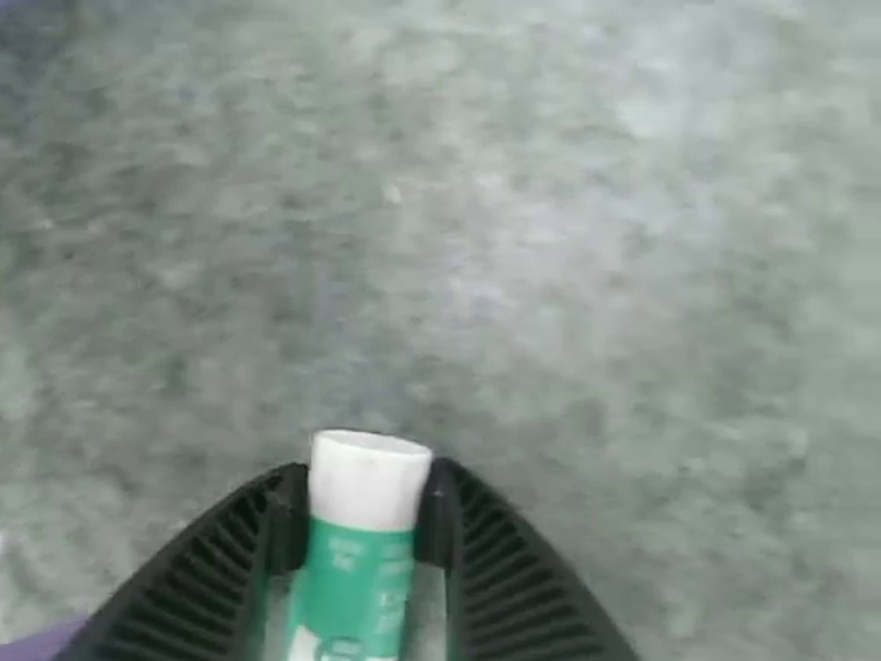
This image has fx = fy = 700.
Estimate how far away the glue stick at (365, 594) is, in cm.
12.3
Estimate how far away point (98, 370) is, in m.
0.14
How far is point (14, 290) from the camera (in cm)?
14.4
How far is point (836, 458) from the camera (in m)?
0.11
